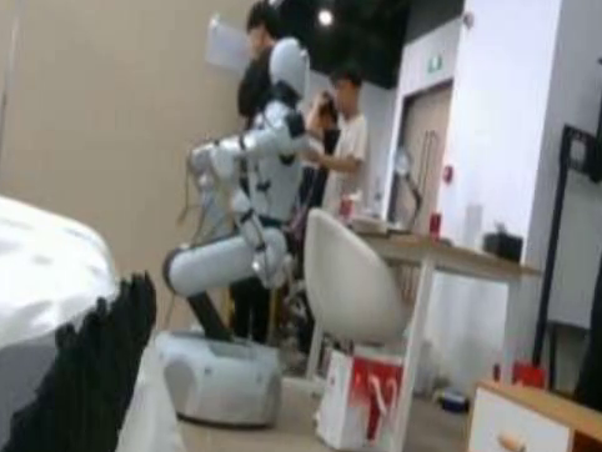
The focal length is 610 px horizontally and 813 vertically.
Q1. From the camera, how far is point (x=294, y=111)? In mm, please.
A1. 2593 millimeters

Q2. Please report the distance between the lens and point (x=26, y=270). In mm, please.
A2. 450 millimeters

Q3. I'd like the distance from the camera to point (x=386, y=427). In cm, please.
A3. 240.0 centimeters

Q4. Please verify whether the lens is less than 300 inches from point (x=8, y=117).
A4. Yes

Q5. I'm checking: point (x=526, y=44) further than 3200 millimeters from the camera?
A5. Yes

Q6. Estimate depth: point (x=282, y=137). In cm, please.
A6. 249.2 centimeters

